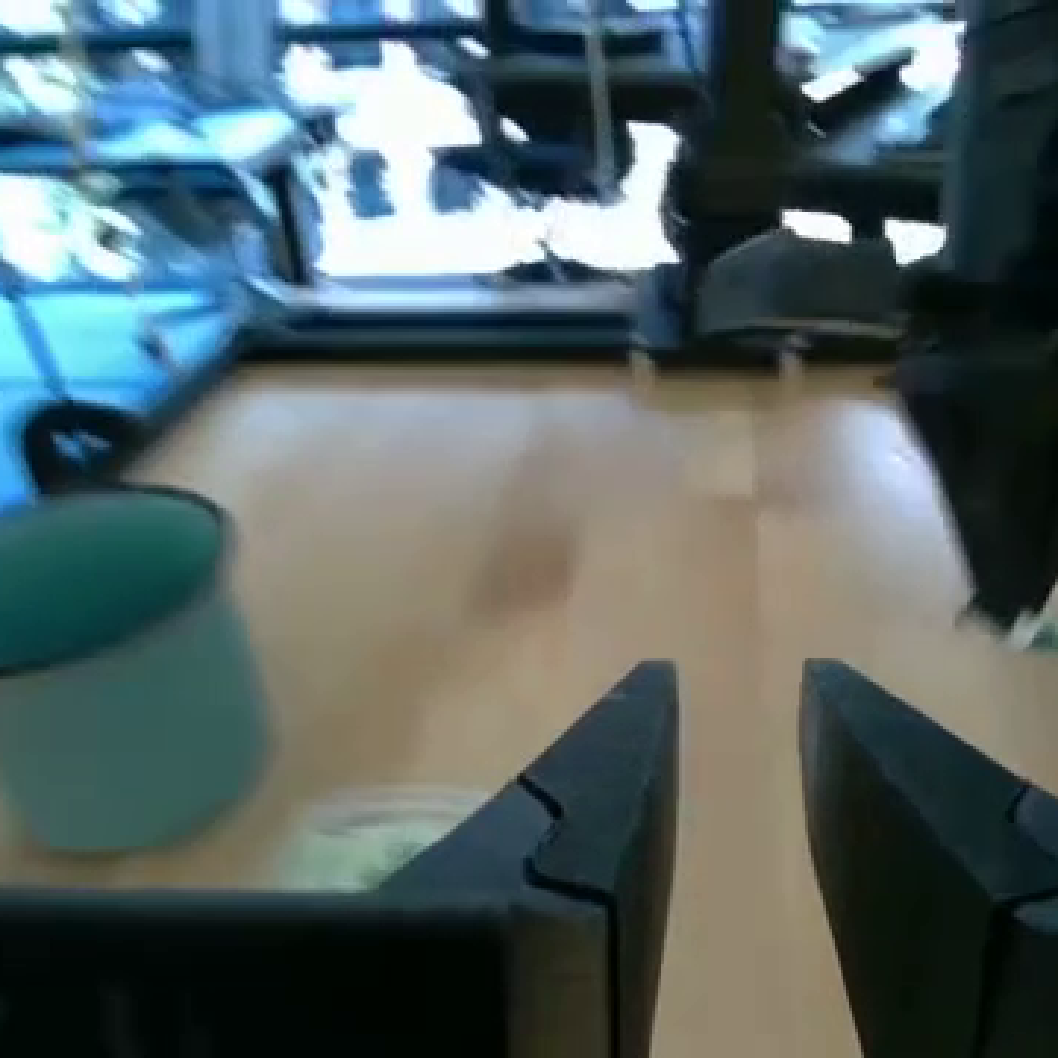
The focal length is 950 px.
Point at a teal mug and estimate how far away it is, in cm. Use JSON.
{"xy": [116, 645], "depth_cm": 29.2}
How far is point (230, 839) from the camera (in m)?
0.342
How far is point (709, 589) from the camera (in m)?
0.465
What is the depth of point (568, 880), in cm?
5.9
